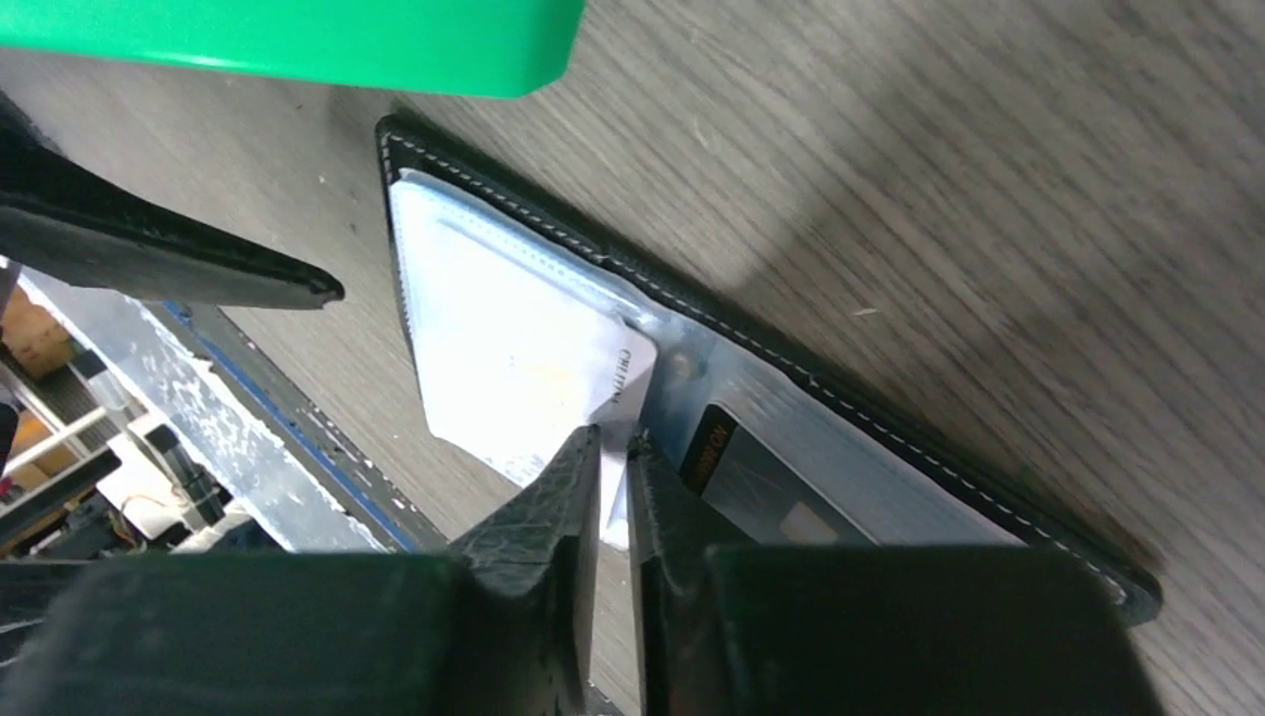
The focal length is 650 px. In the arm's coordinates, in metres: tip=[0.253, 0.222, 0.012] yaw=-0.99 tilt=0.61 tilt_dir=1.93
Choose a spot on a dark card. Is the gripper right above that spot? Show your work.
Dark card: pixel (754, 481)
Where the gripper would land: (611, 444)
Offset right in the image ≈ 0.036 m
Offset up in the image ≈ 0.023 m (as if seen from straight overhead; perspective puts the point's pixel below the landing spot)
Image right, in the arm's axes = (cos(yaw), sin(yaw)) = (cos(-0.99), sin(-0.99)) = (0.549, -0.836)
Image up, in the arm's axes = (-sin(yaw), cos(yaw)) = (0.836, 0.549)
Move = offset right × image right + offset up × image up = 0.036 × (0.549, -0.836) + 0.023 × (0.836, 0.549) = (0.039, -0.017) m
Target = tip + move = (0.253, 0.222) + (0.039, -0.017) = (0.292, 0.205) m
Length of the move = √(0.039² + (-0.017)²) = 0.043 m
Lined up (within 0.02 m)? 0.043 ≥ 0.02, so no
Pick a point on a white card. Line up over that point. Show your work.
White card: pixel (524, 366)
Where the gripper would land: (611, 444)
Offset right in the image ≈ -0.021 m
Offset up in the image ≈ 0.016 m
Image right, in the arm's axes = (cos(yaw), sin(yaw)) = (cos(-0.99), sin(-0.99)) = (0.549, -0.836)
Image up, in the arm's axes = (-sin(yaw), cos(yaw)) = (0.836, 0.549)
Move = offset right × image right + offset up × image up = -0.021 × (0.549, -0.836) + 0.016 × (0.836, 0.549) = (0.002, 0.026) m
Target = tip + move = (0.253, 0.222) + (0.002, 0.026) = (0.255, 0.248) m
Length of the move = √(0.002² + 0.026²) = 0.026 m
Already lined up (within 0.02 m)? 0.026 ≥ 0.02, so no
